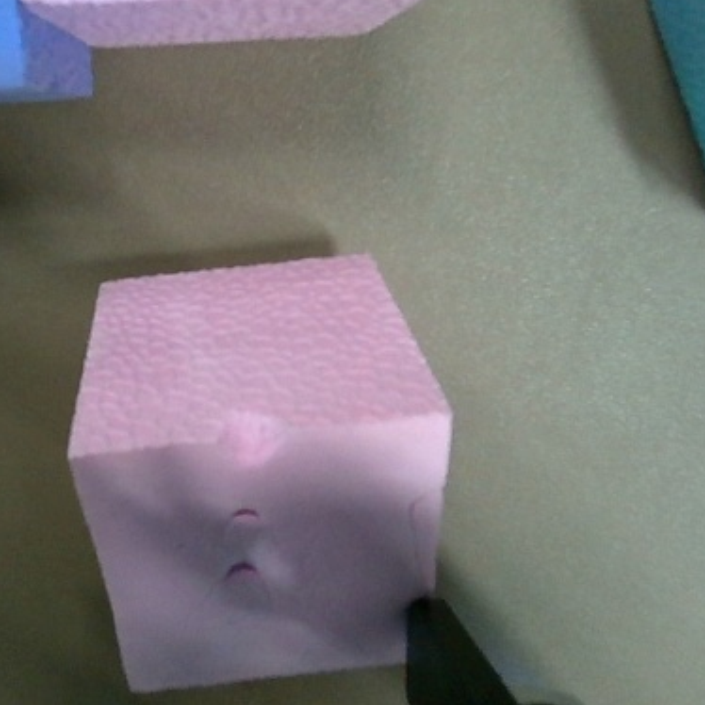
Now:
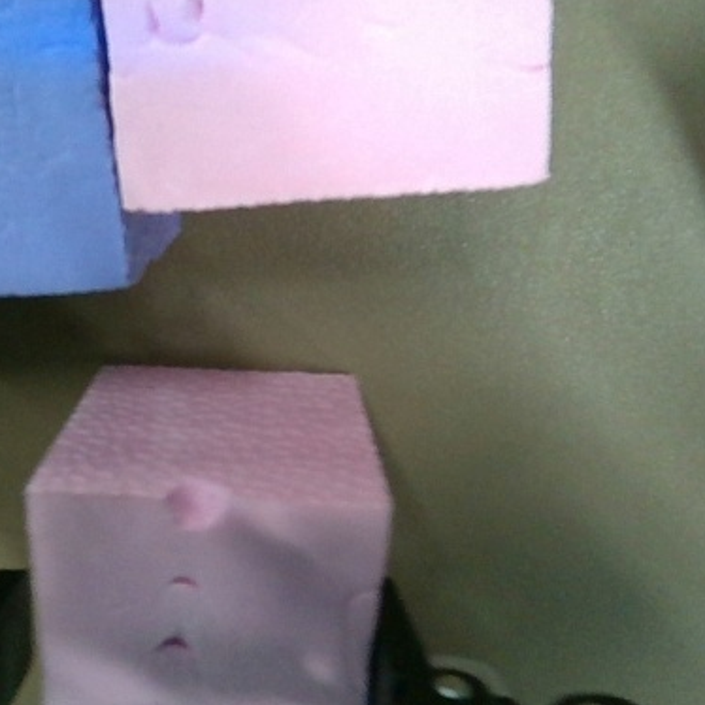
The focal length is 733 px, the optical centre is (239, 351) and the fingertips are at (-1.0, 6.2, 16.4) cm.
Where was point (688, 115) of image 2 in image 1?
out of view
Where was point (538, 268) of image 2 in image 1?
[446, 146]
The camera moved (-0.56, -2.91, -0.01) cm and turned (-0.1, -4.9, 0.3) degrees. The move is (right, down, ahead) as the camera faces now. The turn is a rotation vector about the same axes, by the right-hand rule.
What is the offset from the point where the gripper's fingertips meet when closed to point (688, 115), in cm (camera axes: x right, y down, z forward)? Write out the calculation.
Same point in image 1: out of view, so can't triangulate
Depth ≈ 15.1 cm
Right of the camera ≈ 9.4 cm
Down from the camera ≈ -4.9 cm
From the fingertips = (right, down, depth) − fingertips = (9.4, -4.9, 15.1) − (-1.0, 6.2, 16.4) = (10.4, -11.1, -1.3) cm
Between the fingers? no
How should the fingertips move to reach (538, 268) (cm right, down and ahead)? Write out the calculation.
Same point in image 1: (446, 146)
Lens distortion: small
Corrected for the turn = (446, 146) rotated by (0.1, 4.9, -0.3) degrees = (515, 137)
Disparity in y = 137 − 268 = -131 px
Pixels from centre = 137 − 351 = -214 px
Depth = (focal length × move down − pixels from centre × move ahead) / disparity = (733 × (-2.91) − (-214) × (-0.01)) / (-131) = (-2133.03 − 2.14) / (-131) = -2135.17 / (-131) = 16.3 cm
Right of the camera = (x − centre x) × depth / focal length = (538 − 239) × 16.3 / 733 = 6.6 cm
Down from the camera = (y − centre y) × depth / focal length = (268 − 351) × 16.3 / 733 = -1.8 cm
From the fingertips = (right, down, depth) − fingertips = (6.6, -1.8, 16.3) − (-1.0, 6.2, 16.4) = (7.6, -8.0, -0.1) cm
Between the fingers? no
